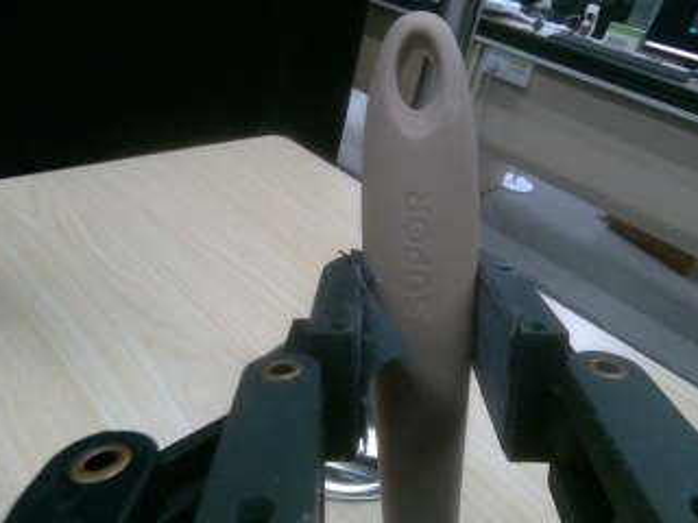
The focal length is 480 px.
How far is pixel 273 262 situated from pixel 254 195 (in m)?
0.129

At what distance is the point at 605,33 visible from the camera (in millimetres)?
1627

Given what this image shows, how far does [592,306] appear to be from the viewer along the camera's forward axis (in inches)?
61.80

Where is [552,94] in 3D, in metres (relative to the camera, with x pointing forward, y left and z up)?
(1.412, -0.624, 0.510)

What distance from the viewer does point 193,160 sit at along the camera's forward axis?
0.612 meters

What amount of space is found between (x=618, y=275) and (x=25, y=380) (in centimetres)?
190.8

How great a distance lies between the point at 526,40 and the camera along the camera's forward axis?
1362mm

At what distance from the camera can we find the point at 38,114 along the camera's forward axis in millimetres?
1196

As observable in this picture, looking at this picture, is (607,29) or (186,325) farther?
(607,29)

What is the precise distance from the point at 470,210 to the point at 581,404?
41mm

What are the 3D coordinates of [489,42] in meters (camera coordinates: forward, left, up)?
(1.430, -0.433, 0.674)

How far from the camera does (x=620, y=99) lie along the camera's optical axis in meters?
1.297

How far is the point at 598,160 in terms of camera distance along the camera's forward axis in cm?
140.1

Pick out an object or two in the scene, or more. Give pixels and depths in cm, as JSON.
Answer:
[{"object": "handle", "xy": [422, 219], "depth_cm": 9.0}]

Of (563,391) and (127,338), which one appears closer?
(563,391)

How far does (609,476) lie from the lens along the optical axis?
0.174ft

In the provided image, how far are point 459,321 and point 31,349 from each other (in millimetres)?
356
